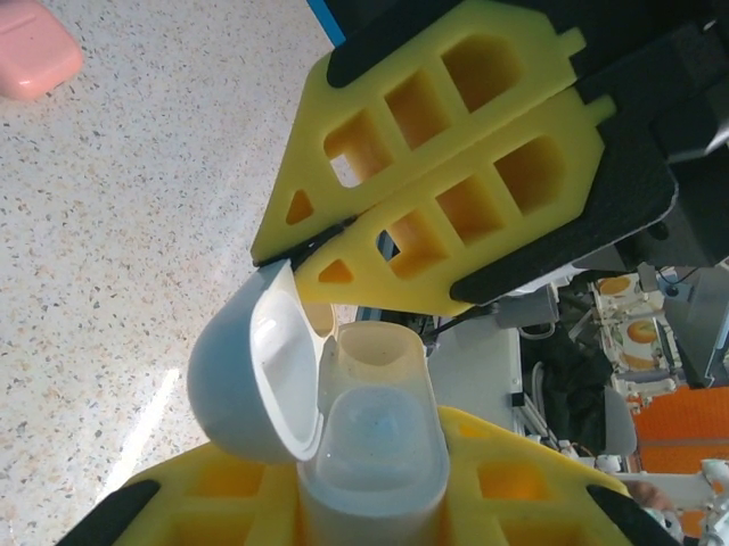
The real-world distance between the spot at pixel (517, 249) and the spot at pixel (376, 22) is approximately 4.4 centimetres.
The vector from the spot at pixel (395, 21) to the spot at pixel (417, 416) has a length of 6.3 centimetres.
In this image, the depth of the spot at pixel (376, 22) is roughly 7.0 centimetres.
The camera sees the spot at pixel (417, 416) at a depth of 7.0 centimetres.
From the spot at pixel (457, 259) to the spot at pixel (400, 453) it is 3.3 centimetres.
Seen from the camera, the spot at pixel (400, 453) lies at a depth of 6.3 centimetres.
